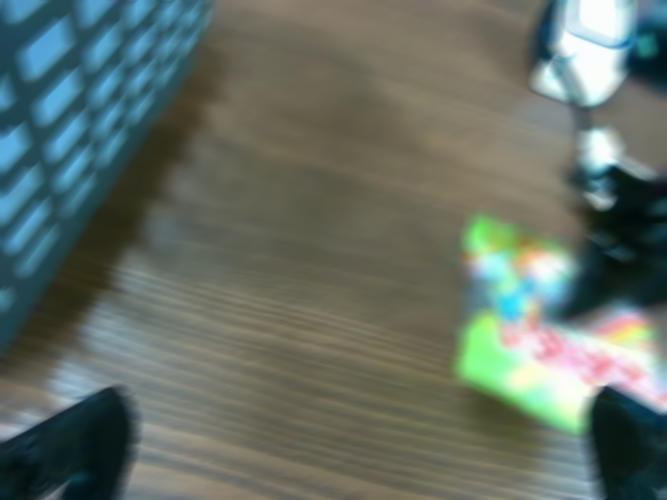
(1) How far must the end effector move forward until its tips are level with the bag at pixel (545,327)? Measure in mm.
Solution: 169 millimeters.
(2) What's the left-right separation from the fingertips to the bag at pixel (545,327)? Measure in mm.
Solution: 117 millimeters right.
